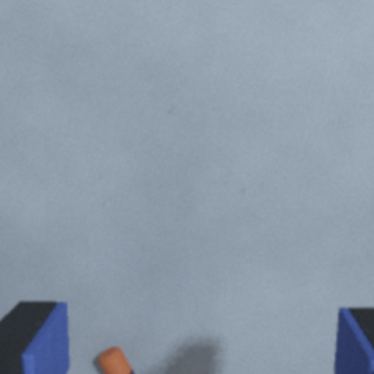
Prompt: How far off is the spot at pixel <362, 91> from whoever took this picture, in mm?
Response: 206 mm

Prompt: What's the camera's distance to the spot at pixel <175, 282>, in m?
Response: 0.221 m

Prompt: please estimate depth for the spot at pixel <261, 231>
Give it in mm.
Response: 217 mm

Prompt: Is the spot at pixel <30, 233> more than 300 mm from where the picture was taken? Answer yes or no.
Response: no

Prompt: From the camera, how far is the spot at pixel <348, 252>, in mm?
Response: 218 mm

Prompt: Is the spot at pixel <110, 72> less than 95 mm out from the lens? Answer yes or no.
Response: no

